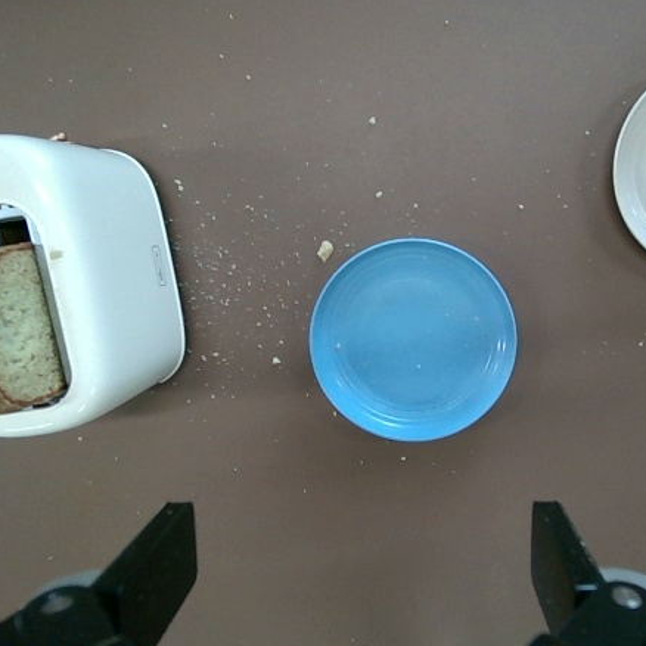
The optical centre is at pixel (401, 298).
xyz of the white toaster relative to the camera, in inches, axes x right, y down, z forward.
(-8.9, -0.6, 16.9)
